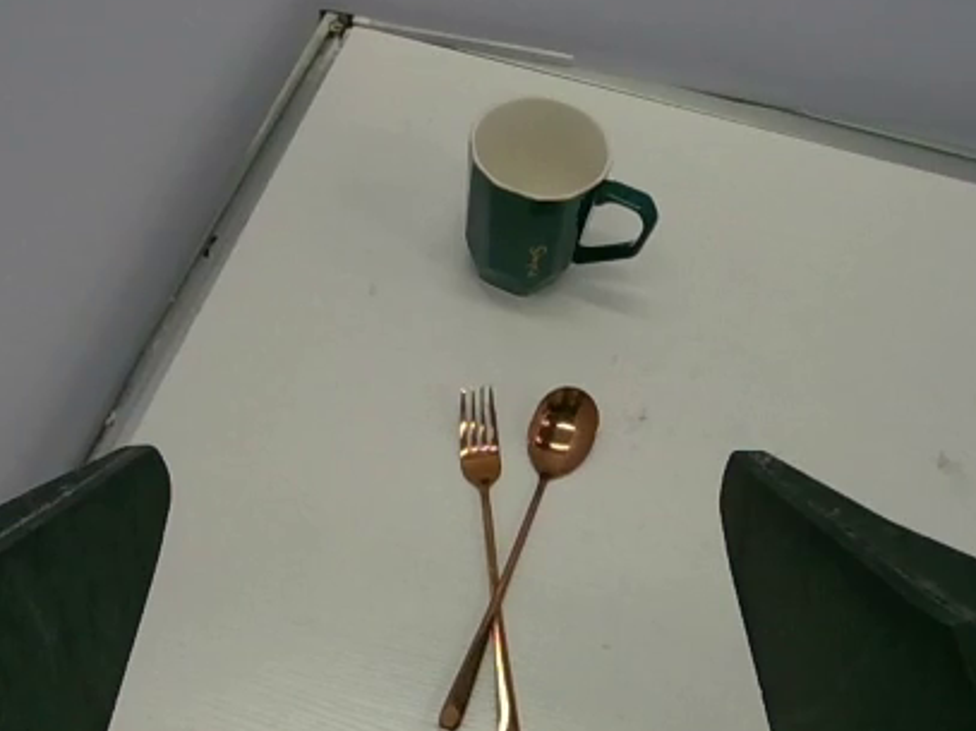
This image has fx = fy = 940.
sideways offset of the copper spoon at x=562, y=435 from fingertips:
Right 5 centimeters.
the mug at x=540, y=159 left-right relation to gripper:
Right.
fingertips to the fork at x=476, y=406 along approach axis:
26 centimeters.
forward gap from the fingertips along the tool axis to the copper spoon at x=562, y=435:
23 centimeters.
